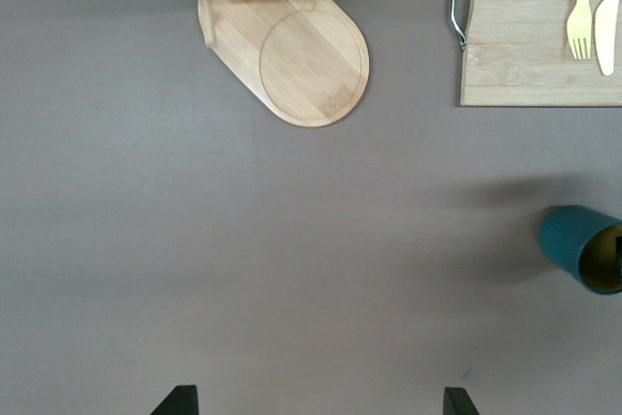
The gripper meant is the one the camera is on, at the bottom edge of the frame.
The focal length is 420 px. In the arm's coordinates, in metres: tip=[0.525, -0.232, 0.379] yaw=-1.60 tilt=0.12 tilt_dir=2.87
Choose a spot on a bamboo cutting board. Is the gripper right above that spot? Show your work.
Bamboo cutting board: at (290, 44)
Spot straight below the gripper: (347, 239)
Error right in the image ≈ -0.063 m
Error up in the image ≈ 0.234 m
Image right, in the arm's axes = (cos(yaw), sin(yaw)) = (cos(-1.60), sin(-1.60)) = (-0.029, -1.000)
Image up, in the arm's axes = (-sin(yaw), cos(yaw)) = (1.000, -0.029)
Move = error right * image right + error up * image up = -0.063 * (-0.029, -1.000) + 0.234 * (1.000, -0.029) = (0.236, 0.056) m
Target = tip + move = (0.525, -0.232) + (0.236, 0.056) = (0.761, -0.176) m
Distance to move = sqrt(0.236^2 + 0.056^2) = 0.243 m
Lined up (within 0.02 m)? 0.243 >= 0.02, so no
